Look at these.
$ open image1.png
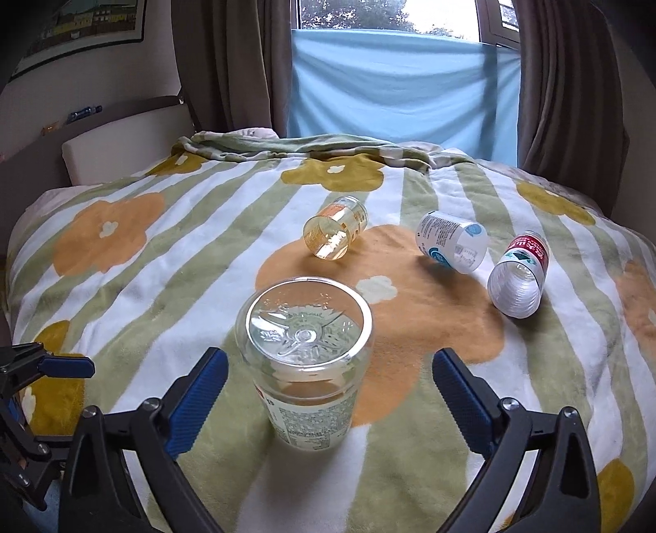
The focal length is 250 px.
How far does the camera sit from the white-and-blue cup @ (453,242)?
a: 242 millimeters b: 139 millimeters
a
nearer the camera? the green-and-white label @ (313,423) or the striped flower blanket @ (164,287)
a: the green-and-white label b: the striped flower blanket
a
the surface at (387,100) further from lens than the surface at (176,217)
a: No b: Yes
b
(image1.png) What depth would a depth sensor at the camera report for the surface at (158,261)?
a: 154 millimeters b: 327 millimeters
b
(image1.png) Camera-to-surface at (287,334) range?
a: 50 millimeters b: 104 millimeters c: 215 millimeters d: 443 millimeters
b
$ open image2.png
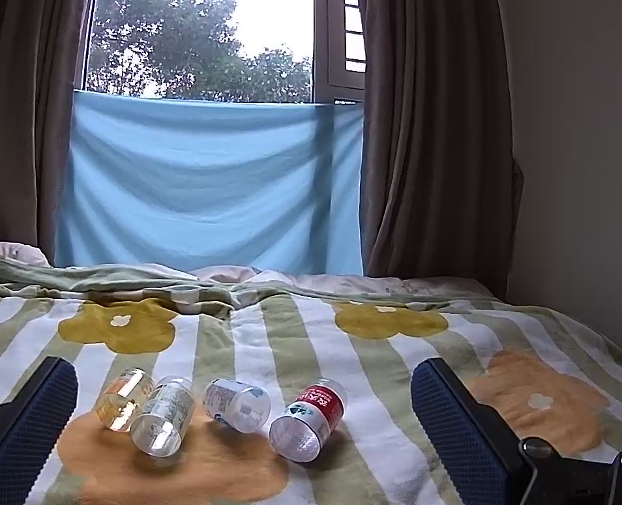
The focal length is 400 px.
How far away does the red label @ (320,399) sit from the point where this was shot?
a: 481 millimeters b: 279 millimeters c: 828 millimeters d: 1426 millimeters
a
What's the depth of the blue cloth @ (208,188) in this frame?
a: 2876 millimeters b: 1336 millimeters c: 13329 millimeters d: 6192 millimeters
b
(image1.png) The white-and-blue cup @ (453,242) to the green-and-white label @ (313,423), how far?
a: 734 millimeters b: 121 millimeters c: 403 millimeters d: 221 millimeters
d
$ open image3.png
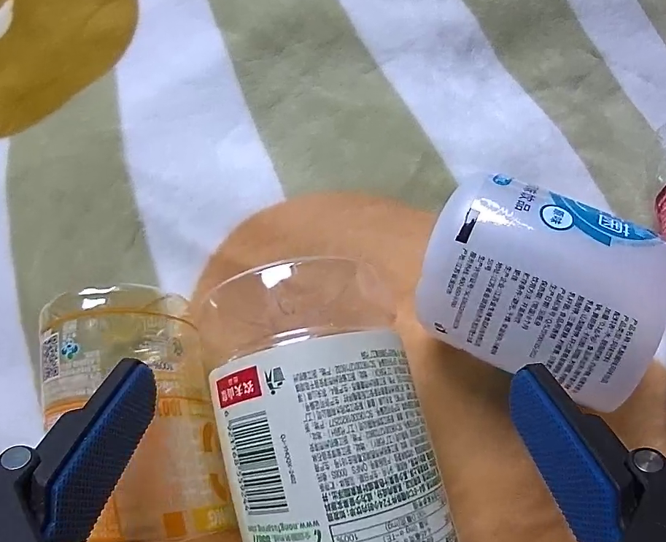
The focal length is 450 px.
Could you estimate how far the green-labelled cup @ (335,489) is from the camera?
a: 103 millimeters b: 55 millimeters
a
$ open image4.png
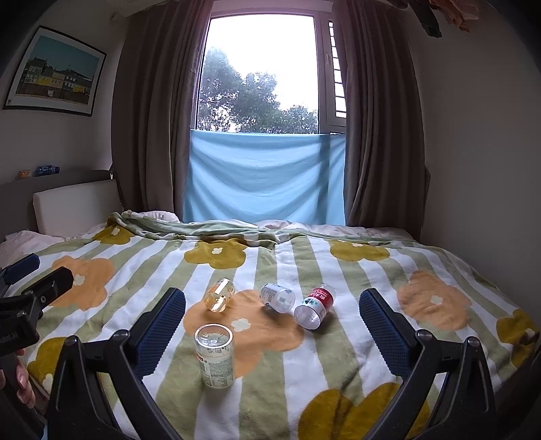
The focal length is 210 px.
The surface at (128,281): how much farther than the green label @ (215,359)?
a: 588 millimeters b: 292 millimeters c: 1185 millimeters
b
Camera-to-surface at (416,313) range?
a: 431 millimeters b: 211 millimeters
a
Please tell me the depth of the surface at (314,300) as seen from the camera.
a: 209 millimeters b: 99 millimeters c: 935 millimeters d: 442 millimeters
d
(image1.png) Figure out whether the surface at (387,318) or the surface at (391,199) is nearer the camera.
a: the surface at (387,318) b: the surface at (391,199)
a
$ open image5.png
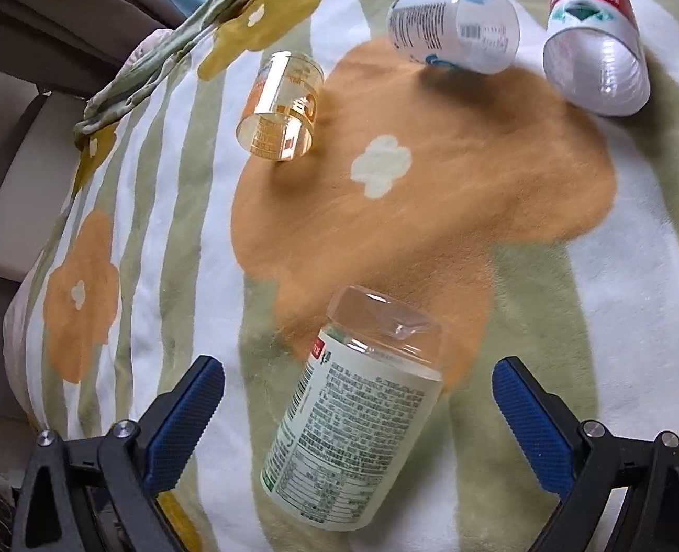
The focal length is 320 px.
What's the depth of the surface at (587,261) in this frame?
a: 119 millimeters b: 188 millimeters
a
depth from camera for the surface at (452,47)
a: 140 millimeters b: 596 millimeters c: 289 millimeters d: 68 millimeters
a
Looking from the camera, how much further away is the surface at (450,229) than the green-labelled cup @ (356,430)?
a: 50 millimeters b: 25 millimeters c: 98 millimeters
a
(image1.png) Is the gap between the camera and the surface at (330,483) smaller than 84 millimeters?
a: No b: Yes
a
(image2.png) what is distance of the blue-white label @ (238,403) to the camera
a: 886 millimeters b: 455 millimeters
b
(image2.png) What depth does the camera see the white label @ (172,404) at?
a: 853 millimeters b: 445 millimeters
b
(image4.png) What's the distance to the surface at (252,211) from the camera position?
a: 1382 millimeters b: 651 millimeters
a
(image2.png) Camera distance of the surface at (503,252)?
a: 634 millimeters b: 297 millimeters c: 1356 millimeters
c
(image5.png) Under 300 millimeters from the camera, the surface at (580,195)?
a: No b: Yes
b
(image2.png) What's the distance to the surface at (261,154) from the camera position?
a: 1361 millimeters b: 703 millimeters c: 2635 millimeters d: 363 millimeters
a
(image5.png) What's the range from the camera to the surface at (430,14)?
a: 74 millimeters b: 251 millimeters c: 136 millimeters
c
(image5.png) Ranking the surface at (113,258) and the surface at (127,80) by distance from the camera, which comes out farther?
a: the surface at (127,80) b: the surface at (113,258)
a
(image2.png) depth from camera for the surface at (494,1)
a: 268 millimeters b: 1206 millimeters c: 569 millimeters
b
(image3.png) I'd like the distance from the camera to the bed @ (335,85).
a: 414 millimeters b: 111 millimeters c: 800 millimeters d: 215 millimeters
d
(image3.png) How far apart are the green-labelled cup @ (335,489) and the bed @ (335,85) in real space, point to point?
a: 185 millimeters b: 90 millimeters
a
